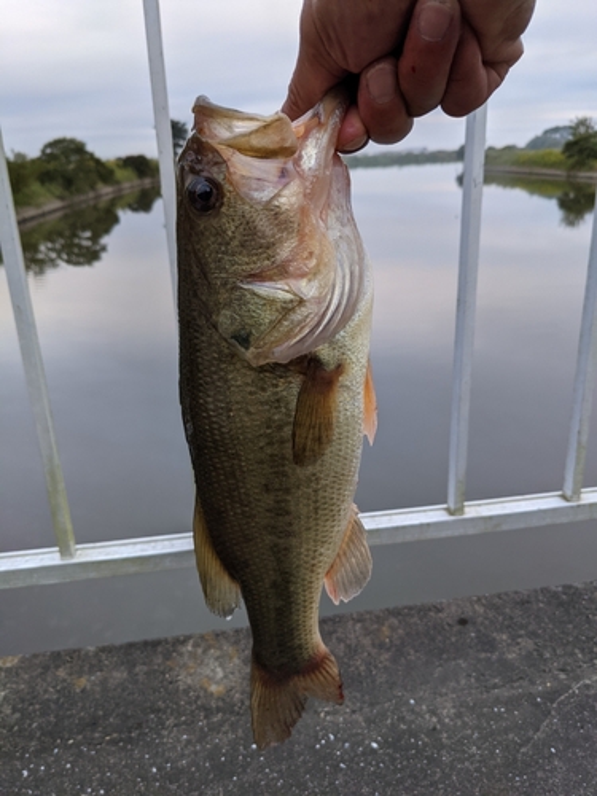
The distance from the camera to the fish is 54.5 cm.
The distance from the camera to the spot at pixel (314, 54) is 53.2 cm.
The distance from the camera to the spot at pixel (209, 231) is 53.7 cm.
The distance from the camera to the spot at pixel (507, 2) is 50.4 cm.
